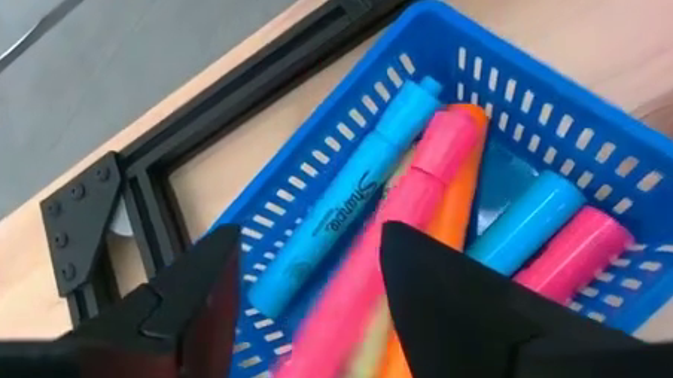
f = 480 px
Say how the jaws should travel, in their own frame, to arrive at the blue basket at column 566, row 151.
88 millimeters right / 4 millimeters up / 55 millimeters forward
